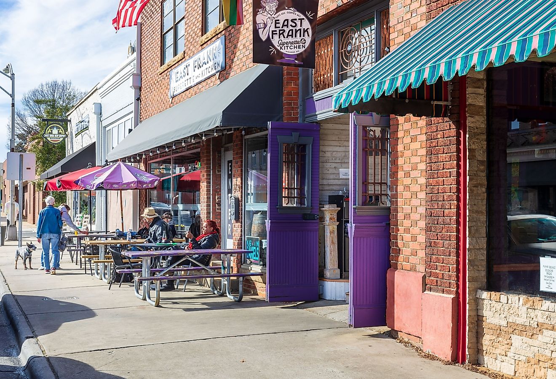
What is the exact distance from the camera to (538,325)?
17.7 feet

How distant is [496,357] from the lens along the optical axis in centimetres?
582

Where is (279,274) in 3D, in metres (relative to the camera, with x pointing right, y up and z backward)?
(0.03, -1.32, -9.60)

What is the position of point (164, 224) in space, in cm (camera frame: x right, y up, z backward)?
(-217, -66, -1169)

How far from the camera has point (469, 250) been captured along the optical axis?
6.05 metres

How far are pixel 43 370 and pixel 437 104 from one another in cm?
469

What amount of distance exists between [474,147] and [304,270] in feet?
14.2

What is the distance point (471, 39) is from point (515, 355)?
2.86 m

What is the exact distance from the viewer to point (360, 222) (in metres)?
7.43

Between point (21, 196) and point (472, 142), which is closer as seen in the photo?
point (472, 142)

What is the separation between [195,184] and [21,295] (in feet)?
15.3

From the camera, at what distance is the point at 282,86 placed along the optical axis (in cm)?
1012

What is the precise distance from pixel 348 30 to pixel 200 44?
17.2 feet

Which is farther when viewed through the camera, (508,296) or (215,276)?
(215,276)

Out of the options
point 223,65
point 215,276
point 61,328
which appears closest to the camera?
point 61,328

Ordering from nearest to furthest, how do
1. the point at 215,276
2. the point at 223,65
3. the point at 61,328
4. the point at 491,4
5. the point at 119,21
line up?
1. the point at 491,4
2. the point at 61,328
3. the point at 215,276
4. the point at 223,65
5. the point at 119,21

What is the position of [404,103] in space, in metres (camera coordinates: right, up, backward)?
(1.35, 0.91, -6.55)

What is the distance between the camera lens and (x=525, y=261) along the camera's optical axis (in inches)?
228

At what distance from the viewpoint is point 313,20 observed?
9000 mm

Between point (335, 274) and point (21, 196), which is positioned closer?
point (335, 274)

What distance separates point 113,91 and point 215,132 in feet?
39.8

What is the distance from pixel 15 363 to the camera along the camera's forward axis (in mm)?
6734

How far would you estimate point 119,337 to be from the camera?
24.0 feet
